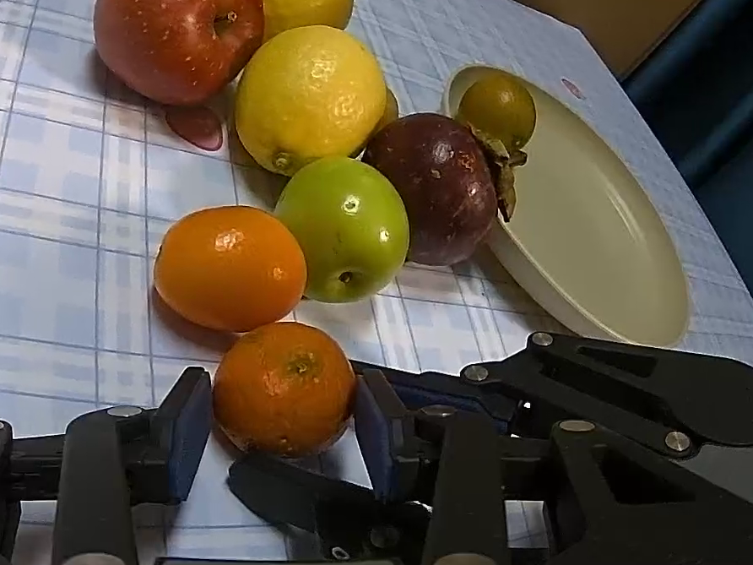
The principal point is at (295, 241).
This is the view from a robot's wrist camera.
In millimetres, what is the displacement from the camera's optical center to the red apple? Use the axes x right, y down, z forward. (-34, -75, 204)
